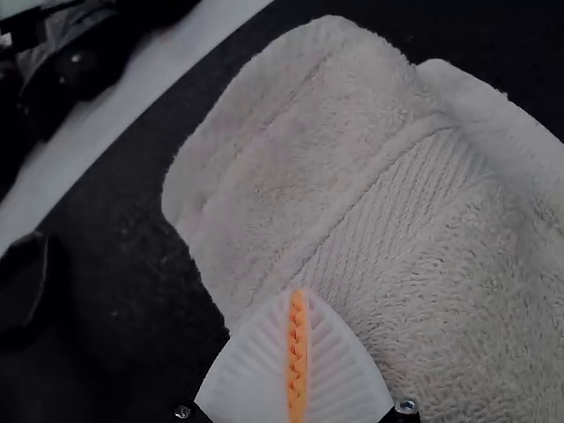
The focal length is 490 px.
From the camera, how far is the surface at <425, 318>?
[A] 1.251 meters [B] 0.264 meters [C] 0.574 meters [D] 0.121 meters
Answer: D
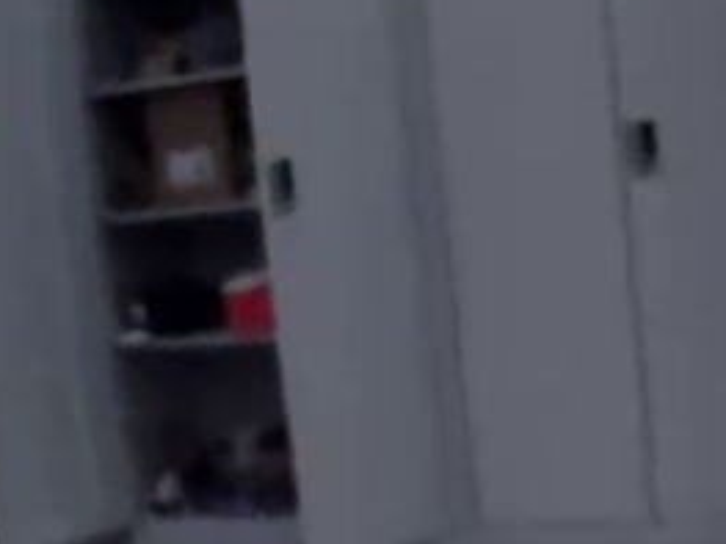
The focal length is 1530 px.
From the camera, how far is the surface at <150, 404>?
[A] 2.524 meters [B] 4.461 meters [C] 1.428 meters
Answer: B
